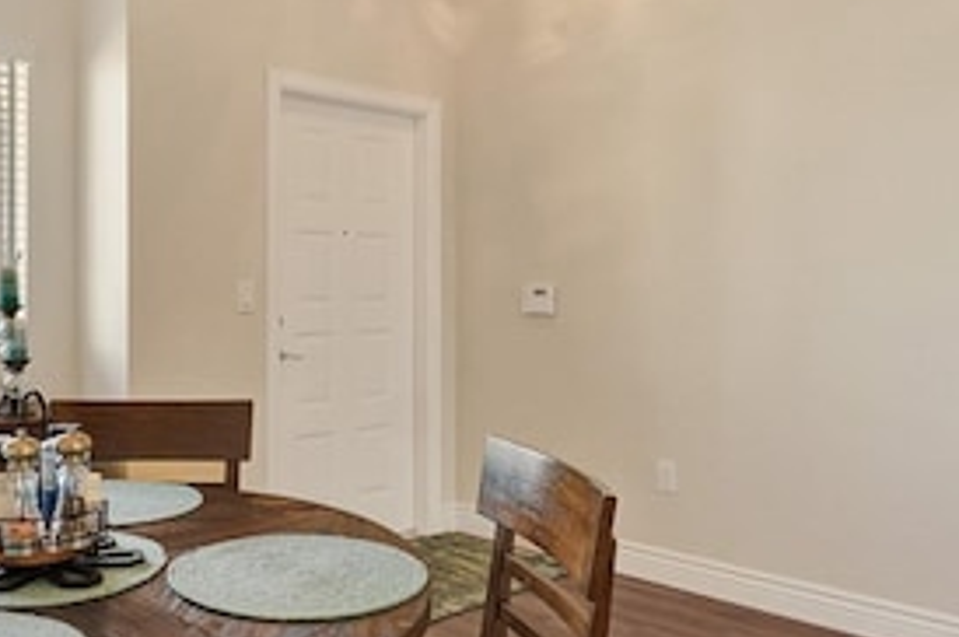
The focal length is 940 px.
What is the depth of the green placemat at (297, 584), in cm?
142.2
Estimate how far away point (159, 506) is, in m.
1.860
